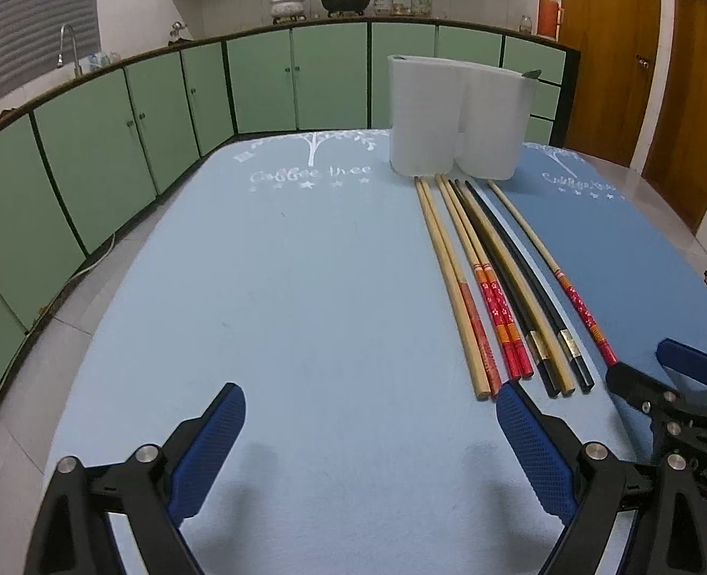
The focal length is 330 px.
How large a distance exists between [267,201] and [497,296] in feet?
0.709

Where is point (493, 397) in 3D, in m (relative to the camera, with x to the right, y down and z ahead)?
(0.069, 0.055, 0.145)

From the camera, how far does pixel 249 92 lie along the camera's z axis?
176.3cm

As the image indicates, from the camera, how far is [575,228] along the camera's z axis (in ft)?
0.832

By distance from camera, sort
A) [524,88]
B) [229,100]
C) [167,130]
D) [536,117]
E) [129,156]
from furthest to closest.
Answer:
1. [229,100]
2. [536,117]
3. [167,130]
4. [129,156]
5. [524,88]

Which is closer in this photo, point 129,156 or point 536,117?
point 129,156

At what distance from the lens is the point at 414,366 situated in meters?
0.162

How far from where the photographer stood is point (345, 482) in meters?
0.120

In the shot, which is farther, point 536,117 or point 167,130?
point 536,117

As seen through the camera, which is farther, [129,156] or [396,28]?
[396,28]

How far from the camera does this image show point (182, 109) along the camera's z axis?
1.389m

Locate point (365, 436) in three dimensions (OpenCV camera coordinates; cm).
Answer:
(0.5, 6.7, 13.6)

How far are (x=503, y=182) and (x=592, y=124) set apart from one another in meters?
2.487

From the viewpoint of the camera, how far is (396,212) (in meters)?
0.269

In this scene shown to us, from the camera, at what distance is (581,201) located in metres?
0.295

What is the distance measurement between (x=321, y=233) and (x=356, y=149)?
0.591 ft

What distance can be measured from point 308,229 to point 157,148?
1531 millimetres

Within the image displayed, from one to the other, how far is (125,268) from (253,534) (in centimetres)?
130.1

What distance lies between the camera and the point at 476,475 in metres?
0.118

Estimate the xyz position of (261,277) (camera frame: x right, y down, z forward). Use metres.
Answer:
(-0.063, -0.007, 0.215)

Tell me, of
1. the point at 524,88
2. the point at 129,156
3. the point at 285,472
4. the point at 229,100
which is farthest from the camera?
the point at 229,100

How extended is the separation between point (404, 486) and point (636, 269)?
27.2 centimetres

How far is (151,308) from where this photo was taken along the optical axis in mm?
198
